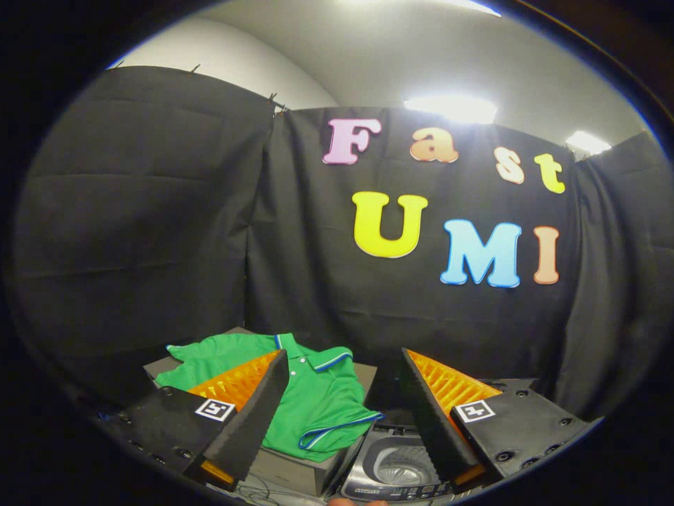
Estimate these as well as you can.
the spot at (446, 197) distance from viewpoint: 86.6 centimetres
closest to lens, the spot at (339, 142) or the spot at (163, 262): The spot at (163, 262)
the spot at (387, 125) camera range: 94.1 centimetres
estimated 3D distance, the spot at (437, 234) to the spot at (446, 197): 19.2 centimetres
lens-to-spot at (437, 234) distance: 87.0 centimetres
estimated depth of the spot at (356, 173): 96.4 centimetres
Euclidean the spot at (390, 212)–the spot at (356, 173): 25.6 centimetres
